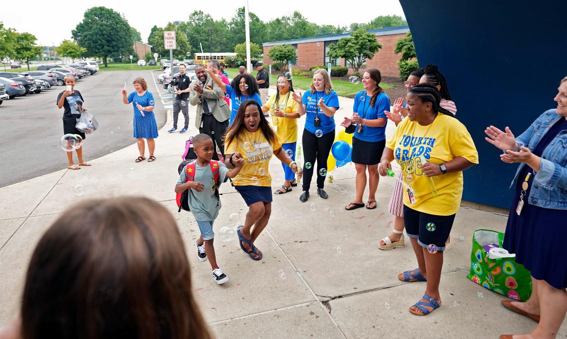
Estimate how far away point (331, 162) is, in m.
6.926
